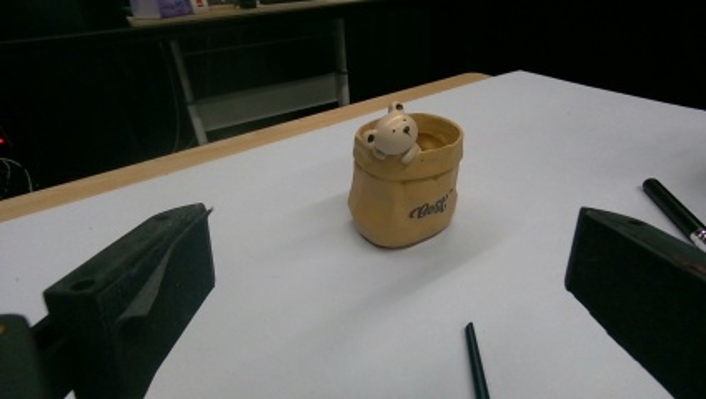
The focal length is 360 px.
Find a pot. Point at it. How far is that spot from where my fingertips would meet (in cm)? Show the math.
Where the fingertips would meet: pixel (384, 224), depth ≈ 11.4 cm
Pot: pixel (405, 183), depth ≈ 23.9 cm
Ahead = object depth - fingertip depth = 23.9 - 11.4 = 12.5 cm
Right of the fingertips ≈ 2.5 cm
Down from the fingertips ≈ -1.8 cm
Straight-line distance = √(ahead² + right² + down²) = √(12.5² + 2.5² + (-1.8)²) = 12.9 cm
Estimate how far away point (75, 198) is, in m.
0.38
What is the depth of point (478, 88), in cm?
56.6
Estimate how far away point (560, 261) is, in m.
0.25
